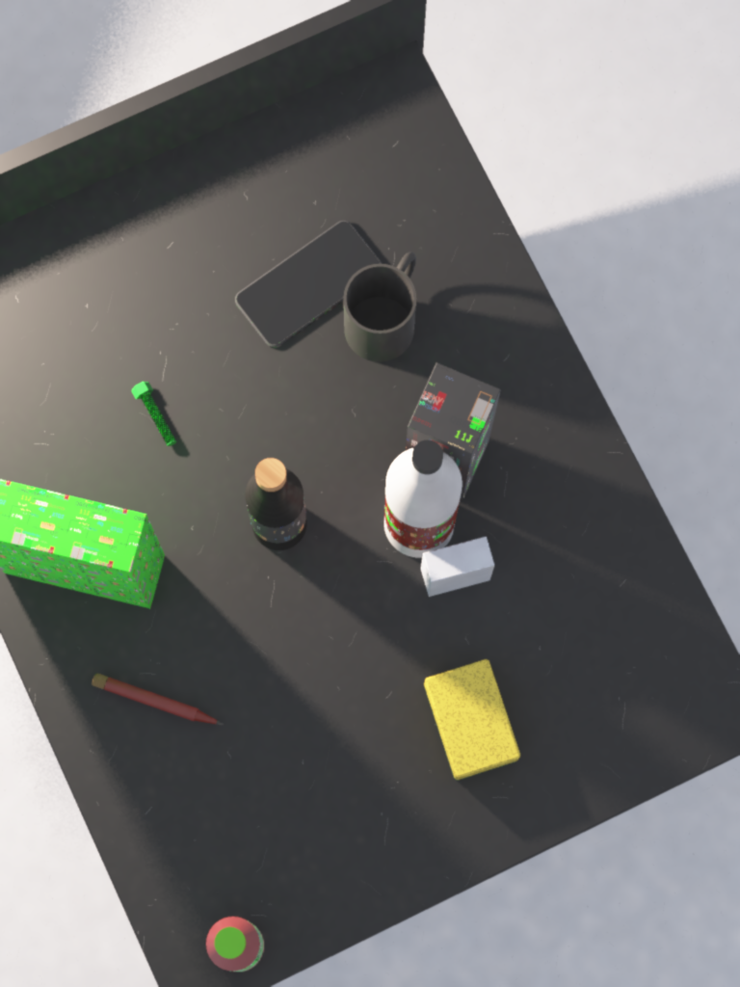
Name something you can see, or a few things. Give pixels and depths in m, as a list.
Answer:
- box (78, 545): 2.083 m
- bottle (276, 505): 2.126 m

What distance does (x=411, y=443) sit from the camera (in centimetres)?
216.4

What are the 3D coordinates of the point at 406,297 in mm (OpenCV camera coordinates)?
(40, -214, 2306)

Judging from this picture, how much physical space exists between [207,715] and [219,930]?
0.258m

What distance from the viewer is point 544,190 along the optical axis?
3.296 metres

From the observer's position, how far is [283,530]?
219.4cm

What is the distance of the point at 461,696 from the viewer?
2.217m

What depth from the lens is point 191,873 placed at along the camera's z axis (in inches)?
86.96

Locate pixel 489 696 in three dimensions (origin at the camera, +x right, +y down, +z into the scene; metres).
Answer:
(0.126, 0.213, 2.217)

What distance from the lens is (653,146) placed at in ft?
10.870

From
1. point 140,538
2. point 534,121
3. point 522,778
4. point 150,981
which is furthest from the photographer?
point 534,121

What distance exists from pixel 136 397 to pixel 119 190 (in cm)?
24.8

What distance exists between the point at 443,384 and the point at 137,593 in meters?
0.388

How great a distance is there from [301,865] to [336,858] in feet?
0.125

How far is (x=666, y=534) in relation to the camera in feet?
7.526

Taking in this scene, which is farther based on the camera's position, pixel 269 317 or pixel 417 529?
pixel 269 317

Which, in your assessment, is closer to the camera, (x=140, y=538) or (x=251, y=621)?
(x=140, y=538)

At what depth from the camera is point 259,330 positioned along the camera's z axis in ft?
7.667
